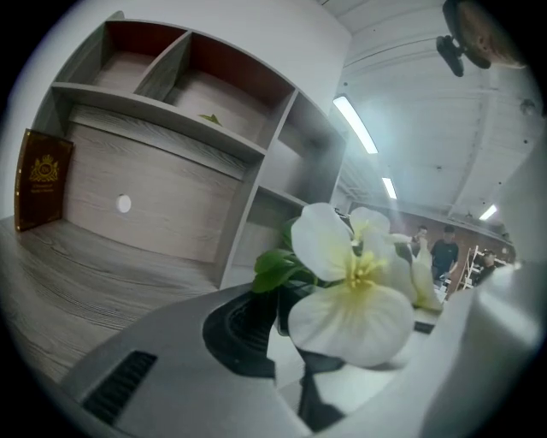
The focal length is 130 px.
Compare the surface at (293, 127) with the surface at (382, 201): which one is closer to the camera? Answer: The surface at (293, 127)
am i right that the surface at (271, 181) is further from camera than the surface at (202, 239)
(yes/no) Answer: Yes
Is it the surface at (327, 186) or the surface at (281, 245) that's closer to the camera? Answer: The surface at (327, 186)
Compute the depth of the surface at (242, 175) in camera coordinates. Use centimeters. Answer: 36.4 cm
